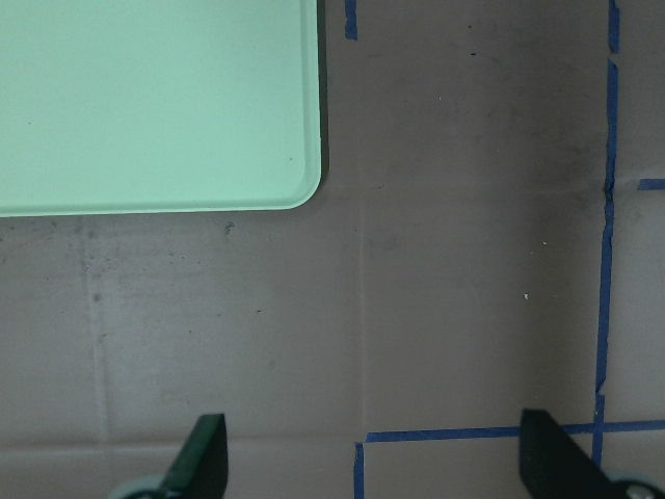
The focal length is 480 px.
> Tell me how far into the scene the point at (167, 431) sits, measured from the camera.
Depth: 46.3 centimeters.
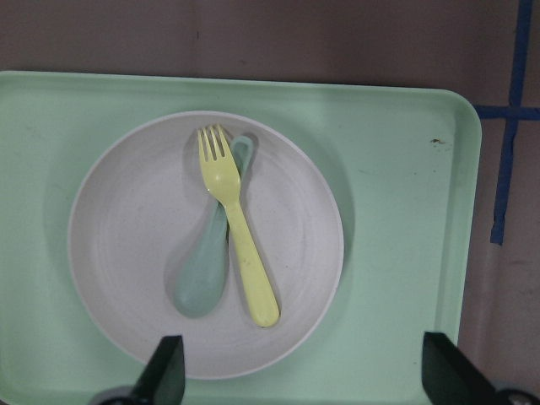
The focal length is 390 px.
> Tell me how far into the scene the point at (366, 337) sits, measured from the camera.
Depth: 32.4 centimeters.
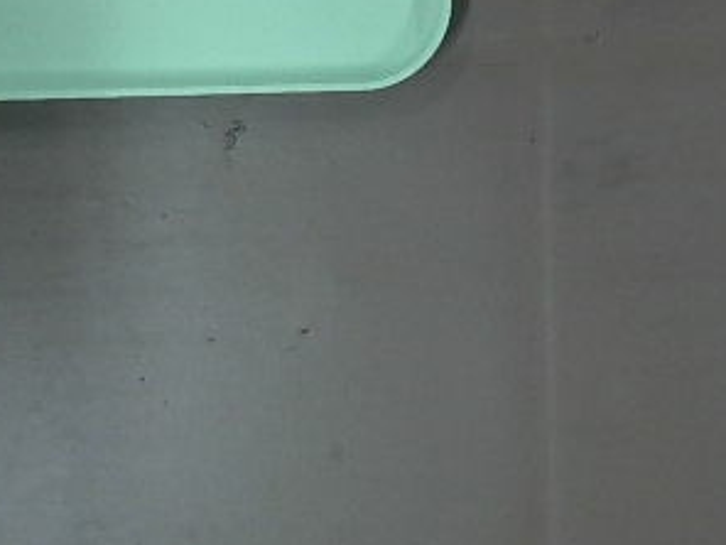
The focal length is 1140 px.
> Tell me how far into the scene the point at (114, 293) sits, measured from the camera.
Depth: 46.4 centimeters.
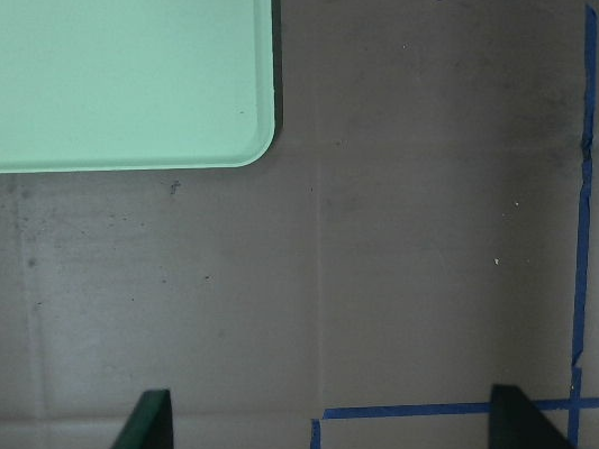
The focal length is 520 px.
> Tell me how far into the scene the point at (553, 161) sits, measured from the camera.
Depth: 45.3 centimeters.
